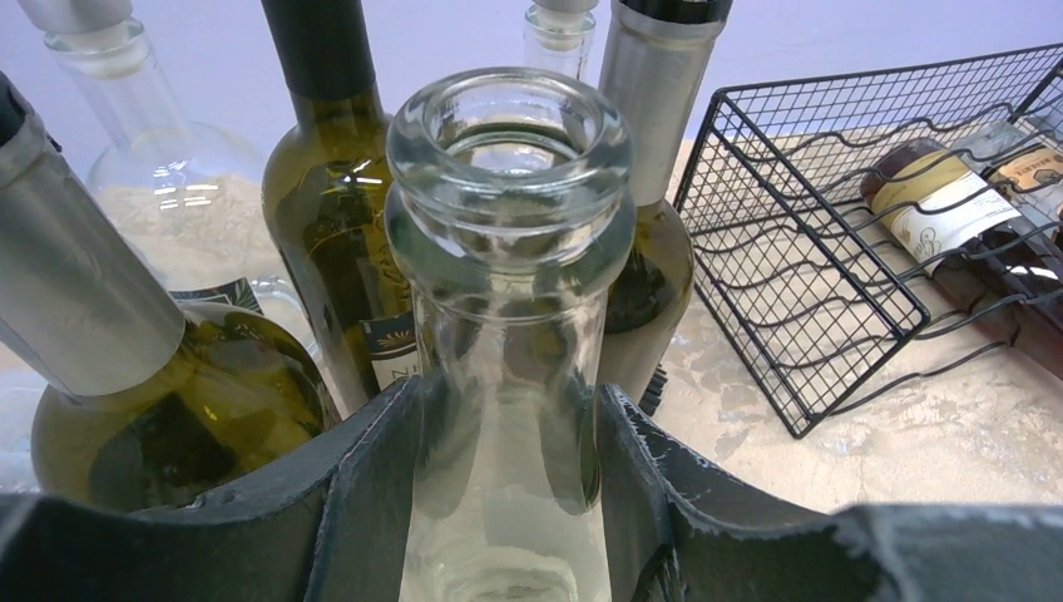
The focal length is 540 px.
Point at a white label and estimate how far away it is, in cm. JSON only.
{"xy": [932, 235], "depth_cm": 44.4}
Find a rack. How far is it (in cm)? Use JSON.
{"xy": [821, 300], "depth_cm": 45.4}
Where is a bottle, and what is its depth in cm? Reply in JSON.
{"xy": [186, 395], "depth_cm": 13.3}
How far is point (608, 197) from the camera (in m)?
0.09
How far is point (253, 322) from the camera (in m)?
0.17
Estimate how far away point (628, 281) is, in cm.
19.0
